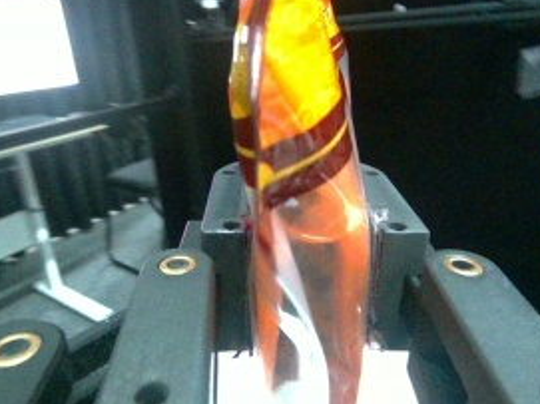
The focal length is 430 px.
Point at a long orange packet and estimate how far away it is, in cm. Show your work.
Location: (287, 78)
Edge pixels: (248, 186), (359, 178)
Size in the image = √((359 − 248)² + (186 − 178)²) = 111 px
Physical size ≈ 1.9 cm
Depth = focal length × physical size ÷ size in the image = 430 × 1.9 ÷ 111 = 7.4 cm
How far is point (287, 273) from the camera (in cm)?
7.4
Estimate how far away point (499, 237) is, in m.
1.089
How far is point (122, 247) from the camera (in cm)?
220.5
